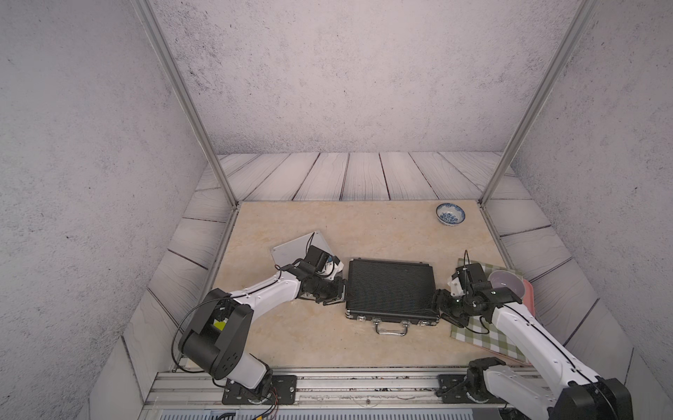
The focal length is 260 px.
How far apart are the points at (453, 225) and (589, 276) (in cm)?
45.1
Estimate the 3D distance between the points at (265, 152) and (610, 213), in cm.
111.0
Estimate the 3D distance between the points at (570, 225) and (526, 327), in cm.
47.8
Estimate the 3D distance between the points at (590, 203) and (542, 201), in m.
0.182
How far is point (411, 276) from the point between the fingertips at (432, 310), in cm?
13.4
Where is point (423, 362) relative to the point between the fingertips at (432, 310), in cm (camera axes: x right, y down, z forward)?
-3.5, 14.6, -3.4
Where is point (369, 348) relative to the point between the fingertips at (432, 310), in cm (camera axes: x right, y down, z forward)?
-19.5, 11.5, -0.4
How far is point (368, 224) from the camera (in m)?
1.156
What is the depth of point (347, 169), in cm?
113.5
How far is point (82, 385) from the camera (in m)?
0.553
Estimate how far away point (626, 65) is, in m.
0.628
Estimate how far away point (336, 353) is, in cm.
81.6
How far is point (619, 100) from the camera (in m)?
0.650
